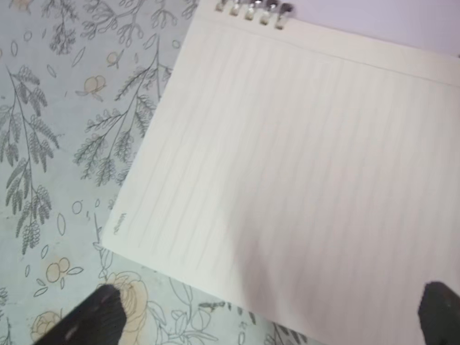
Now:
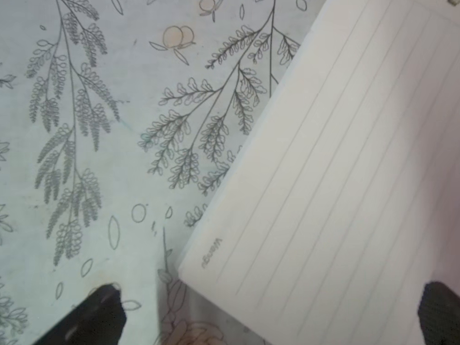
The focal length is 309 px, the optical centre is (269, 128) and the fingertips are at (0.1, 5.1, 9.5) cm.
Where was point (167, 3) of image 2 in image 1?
[85, 63]
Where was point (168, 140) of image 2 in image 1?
[93, 154]
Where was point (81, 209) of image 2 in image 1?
[38, 213]
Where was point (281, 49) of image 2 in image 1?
[165, 77]
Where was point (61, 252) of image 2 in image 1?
[27, 245]
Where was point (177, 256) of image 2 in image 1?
[102, 230]
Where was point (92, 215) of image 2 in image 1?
[45, 216]
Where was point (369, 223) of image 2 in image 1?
[224, 179]
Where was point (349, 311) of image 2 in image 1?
[214, 242]
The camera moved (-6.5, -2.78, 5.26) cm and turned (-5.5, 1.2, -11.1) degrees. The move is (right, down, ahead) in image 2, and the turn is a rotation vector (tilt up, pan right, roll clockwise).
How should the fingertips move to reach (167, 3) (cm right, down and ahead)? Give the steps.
In image 1: (85, 63)
Lens distortion: small
Without the rotation = (85, 63) rotated by (5.5, -1.2, 11.1) degrees = (90, -6)
Shift in x = 90 − 167 = -77 px
Pixels from centre = 90 − 269 = -179 px
Depth = (focal length × move right − pixels from centre × move ahead) / shift = (309 × (-6.5) − (-179) × 5.26) / (-77) = (-2008.5 − (-941.54)) / (-77) = -1066.96 / (-77) = 13.9 cm
Right of the camera ≈ -4.6 cm
Down from the camera ≈ -5.2 cm
From the fingertips = (right, down, depth) − fingertips = (-4.6, -5.2, 13.9) − (0.1, 5.1, 9.5) = (-4.7, -10.3, 4.4) cm
Between the fingers? no
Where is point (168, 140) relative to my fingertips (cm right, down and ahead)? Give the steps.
In image 1: (93, 154)
Lens distortion: small
Without the rotation = (93, 154) rotated by (5.5, -1.2, 11.1) degrees = (85, 89)
Shift in x = 85 − 168 = -83 px
Pixels from centre = 85 − 269 = -184 px
Depth = (focal length × move right − pixels from centre × move ahead) / shift = (309 × (-6.5) − (-184) × 5.26) / (-83) = (-2008.5 − (-967.84)) / (-83) = -1040.66 / (-83) = 12.5 cm
Right of the camera = (x − centre x) × depth / focal length = (168 − 269) × 12.5 / 309 = -4.1 cm
Down from the camera = (y − centre y) × depth / focal length = (140 − 128) × 12.5 / 309 = 0.5 cm
From the fingertips = (right, down, depth) − fingertips = (-4.1, 0.5, 12.5) − (0.1, 5.1, 9.5) = (-4.2, -4.6, 3.0) cm
Between the fingers? no
